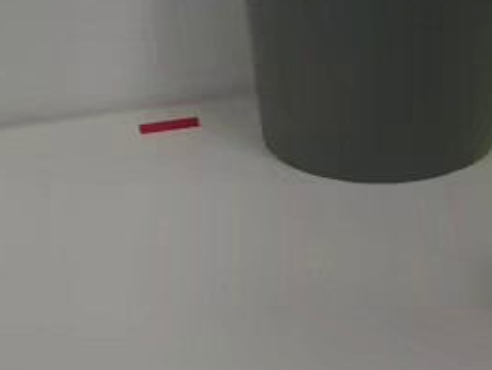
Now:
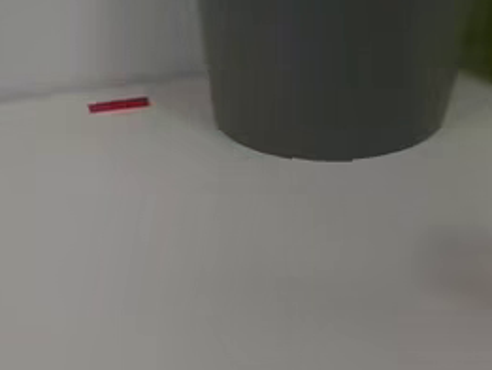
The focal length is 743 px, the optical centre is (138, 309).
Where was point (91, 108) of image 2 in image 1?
[141, 128]
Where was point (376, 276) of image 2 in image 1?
[426, 300]
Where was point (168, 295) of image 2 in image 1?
[219, 316]
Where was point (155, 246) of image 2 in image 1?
[205, 267]
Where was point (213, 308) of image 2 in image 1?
[264, 330]
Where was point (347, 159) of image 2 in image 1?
[397, 180]
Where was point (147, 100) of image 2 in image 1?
[197, 121]
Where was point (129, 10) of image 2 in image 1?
[179, 32]
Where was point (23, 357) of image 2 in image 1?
out of view
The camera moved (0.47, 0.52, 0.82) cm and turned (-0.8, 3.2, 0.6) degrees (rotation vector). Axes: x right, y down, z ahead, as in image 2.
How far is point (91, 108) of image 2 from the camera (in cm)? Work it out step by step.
Same point in image 1: (141, 128)
Lens distortion: small
Without the rotation = (141, 128) rotated by (0.8, -3.2, -0.6) degrees = (97, 117)
Parallax in y = 117 − 108 = 9 px, too small to triangulate
Depth ≈ 55.9 cm
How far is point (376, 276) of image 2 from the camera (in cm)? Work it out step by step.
Same point in image 1: (426, 300)
Lens distortion: small
Without the rotation = (426, 300) rotated by (0.8, -3.2, -0.6) degrees = (379, 287)
Parallax in y = 287 − 276 = 11 px
Pixels from centre = 287 − 309 = -22 px
Depth = (focal length × move down − pixels from centre × move ahead) ÷ parallax = (743 × 0.52 − (-22) × 0.82) ÷ 11 = (386.36 − (-18.04)) ÷ 11 = 404.4 ÷ 11 = 36.8 cm
